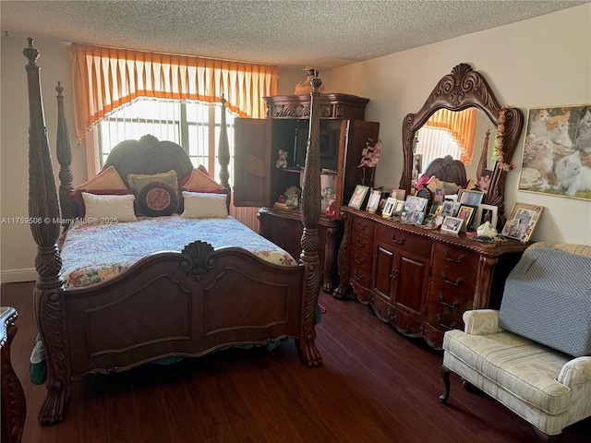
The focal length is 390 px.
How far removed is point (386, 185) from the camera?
13.2 ft

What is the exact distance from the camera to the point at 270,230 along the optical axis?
4.70 metres

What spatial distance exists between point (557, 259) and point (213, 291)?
6.74 ft

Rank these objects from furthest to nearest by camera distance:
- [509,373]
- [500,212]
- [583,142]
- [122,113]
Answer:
[122,113]
[500,212]
[583,142]
[509,373]

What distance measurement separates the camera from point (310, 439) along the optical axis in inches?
82.2

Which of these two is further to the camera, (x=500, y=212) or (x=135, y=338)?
(x=500, y=212)

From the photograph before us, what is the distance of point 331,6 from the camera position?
2562mm

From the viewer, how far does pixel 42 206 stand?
6.58 ft

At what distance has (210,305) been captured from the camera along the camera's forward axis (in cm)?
253

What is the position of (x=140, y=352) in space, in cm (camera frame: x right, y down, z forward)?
(-93, 79, 238)

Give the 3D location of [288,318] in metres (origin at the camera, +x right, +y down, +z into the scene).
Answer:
(-0.05, 0.69, 2.79)

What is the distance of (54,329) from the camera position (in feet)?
6.98

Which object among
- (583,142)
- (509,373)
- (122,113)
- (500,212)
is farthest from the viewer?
(122,113)

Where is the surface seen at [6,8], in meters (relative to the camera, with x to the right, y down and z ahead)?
(-2.09, -1.54, 2.86)

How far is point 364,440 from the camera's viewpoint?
2096 mm

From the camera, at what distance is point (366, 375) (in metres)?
2.70

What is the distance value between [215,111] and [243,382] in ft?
10.8

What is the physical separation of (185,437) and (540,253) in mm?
2274

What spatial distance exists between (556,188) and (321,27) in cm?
202

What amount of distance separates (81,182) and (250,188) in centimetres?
183

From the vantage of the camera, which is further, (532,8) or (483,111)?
(483,111)

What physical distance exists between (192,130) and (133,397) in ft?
10.4

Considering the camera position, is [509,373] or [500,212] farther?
[500,212]
